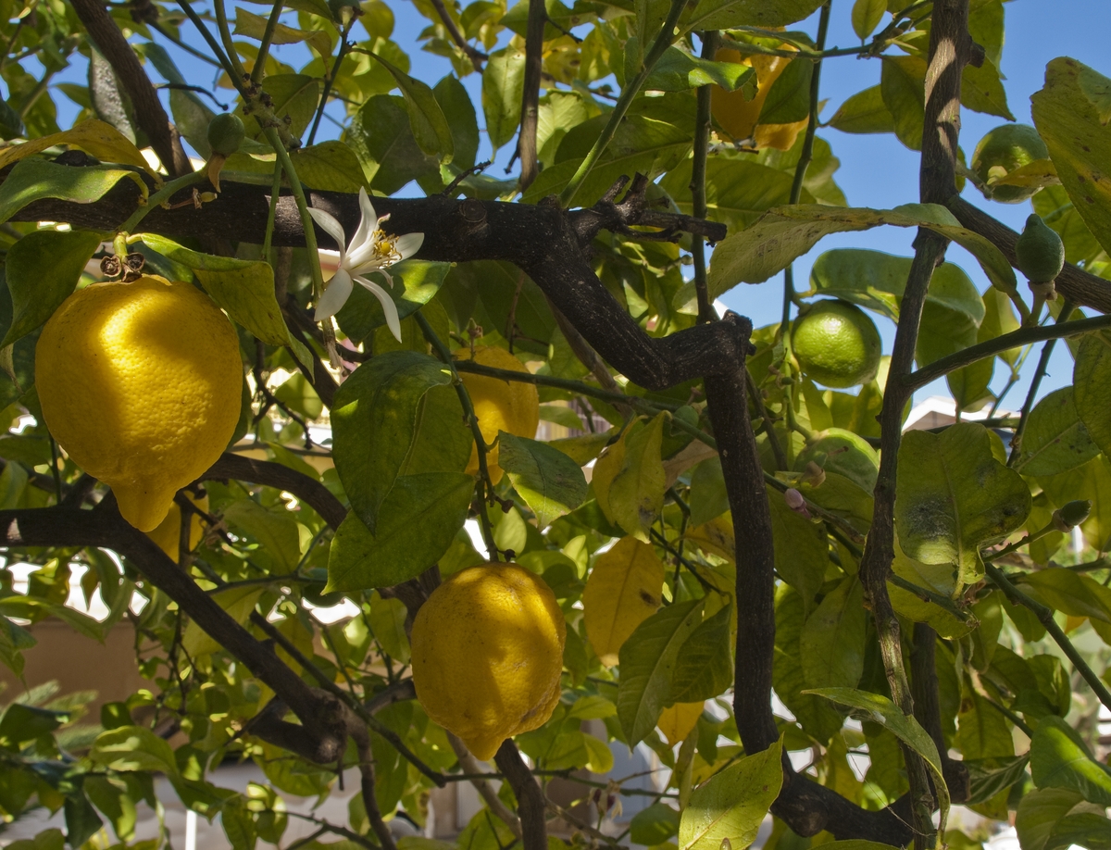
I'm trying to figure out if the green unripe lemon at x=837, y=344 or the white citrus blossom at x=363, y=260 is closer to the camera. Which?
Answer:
The white citrus blossom.
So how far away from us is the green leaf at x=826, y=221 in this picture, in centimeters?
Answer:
48.2 centimeters.
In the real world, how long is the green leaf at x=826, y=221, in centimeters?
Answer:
10.9 centimeters.
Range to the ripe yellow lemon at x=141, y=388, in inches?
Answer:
17.0 inches.
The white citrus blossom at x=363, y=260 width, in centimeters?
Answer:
3.6 centimeters.
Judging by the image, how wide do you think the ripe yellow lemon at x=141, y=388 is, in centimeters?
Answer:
8.4 centimeters.
